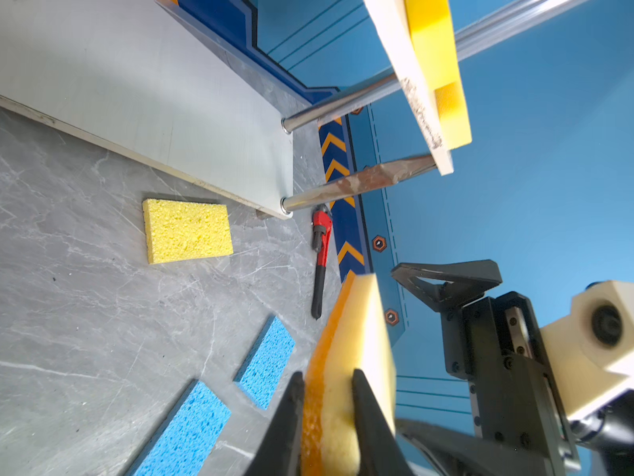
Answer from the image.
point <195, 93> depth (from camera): 14.5 inches
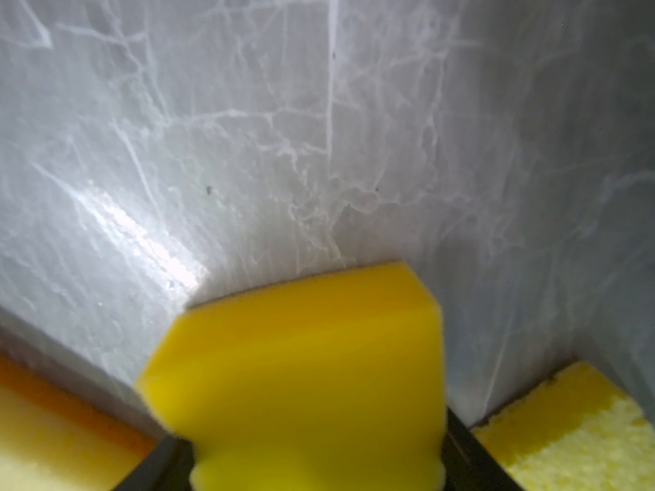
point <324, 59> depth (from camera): 2.7 inches
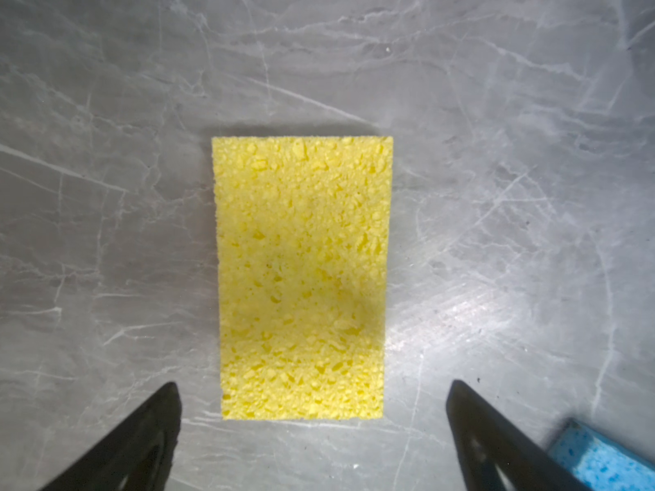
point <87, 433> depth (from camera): 5.7 inches
